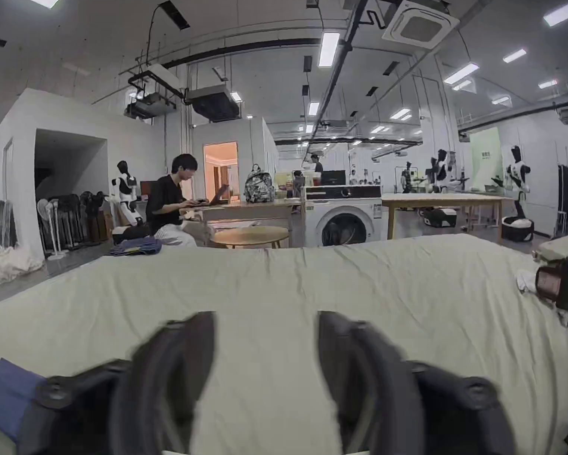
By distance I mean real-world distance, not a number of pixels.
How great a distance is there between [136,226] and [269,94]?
762.0cm

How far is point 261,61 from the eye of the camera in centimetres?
566.5

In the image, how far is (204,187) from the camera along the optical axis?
20.953ft

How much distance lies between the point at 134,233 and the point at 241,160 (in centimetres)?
410.3

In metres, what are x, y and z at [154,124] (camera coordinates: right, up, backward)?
(-3.973, 3.208, -5.239)

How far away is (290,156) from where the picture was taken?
8614mm

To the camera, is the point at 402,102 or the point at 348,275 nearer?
the point at 348,275

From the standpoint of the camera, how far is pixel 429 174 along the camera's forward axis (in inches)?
174.46

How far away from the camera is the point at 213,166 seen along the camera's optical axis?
6906 mm

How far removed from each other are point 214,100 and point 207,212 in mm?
4444

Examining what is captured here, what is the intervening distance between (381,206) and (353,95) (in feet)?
29.092

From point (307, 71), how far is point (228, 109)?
12.023 feet

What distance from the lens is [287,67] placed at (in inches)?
242.91

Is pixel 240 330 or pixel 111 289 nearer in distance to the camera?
pixel 240 330

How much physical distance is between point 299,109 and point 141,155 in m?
6.462

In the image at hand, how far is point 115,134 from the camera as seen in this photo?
12.120 ft

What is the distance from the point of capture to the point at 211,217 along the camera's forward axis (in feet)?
5.769

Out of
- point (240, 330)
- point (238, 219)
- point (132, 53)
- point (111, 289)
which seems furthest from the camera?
point (132, 53)

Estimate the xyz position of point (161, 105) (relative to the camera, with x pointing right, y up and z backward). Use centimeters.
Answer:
(-328.1, 334.1, -449.3)

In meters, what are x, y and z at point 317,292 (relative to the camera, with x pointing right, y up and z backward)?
(0.094, -0.178, -0.565)

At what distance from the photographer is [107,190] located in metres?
3.631

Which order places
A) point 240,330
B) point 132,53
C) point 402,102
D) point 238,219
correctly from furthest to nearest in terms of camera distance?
point 402,102 → point 132,53 → point 238,219 → point 240,330

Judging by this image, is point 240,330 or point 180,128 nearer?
point 240,330
